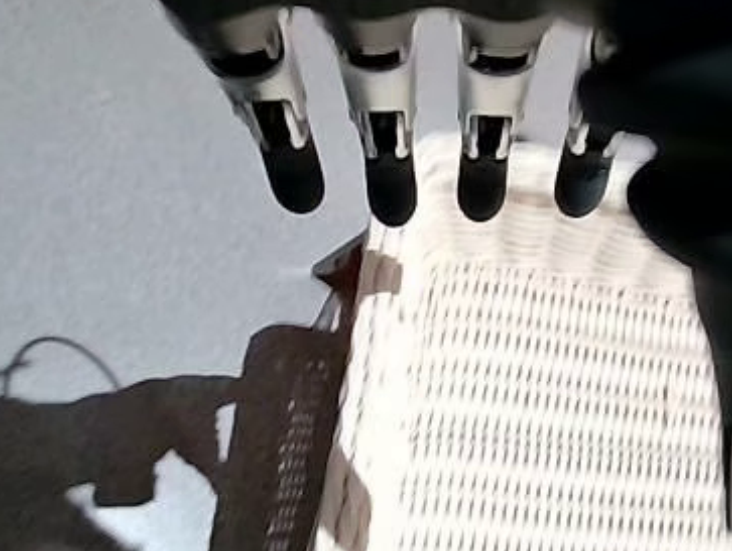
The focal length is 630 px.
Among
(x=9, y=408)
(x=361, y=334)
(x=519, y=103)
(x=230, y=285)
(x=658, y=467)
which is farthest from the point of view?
(x=230, y=285)

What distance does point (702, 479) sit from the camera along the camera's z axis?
0.304 meters

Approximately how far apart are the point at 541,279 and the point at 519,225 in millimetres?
31

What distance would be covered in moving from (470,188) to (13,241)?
18.80 inches

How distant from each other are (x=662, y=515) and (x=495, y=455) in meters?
0.092

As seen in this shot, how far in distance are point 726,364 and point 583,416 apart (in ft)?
0.839

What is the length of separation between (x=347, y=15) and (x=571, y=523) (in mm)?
272

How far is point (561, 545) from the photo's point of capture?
0.281 m

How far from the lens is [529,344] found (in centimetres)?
32.0

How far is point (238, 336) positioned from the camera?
0.599 metres

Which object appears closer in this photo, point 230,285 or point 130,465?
point 130,465

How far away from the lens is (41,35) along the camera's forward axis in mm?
621

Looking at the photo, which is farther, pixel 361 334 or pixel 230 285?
pixel 230 285

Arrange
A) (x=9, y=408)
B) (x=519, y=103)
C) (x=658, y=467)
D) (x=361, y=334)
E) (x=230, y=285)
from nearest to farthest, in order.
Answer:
(x=519, y=103), (x=361, y=334), (x=658, y=467), (x=9, y=408), (x=230, y=285)

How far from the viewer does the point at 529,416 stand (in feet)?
1.001

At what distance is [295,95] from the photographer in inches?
5.67

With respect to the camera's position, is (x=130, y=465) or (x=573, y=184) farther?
(x=130, y=465)

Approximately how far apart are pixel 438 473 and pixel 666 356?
0.142 meters

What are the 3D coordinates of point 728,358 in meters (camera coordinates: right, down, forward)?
(0.042, 0.009, 0.070)

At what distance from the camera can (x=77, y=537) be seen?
0.486 m

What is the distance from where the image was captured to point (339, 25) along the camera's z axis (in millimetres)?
131

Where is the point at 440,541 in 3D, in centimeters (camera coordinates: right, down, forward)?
(3.4, 12.2, 27.3)

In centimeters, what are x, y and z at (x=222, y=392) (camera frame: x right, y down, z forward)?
(-13.1, 10.8, 57.5)
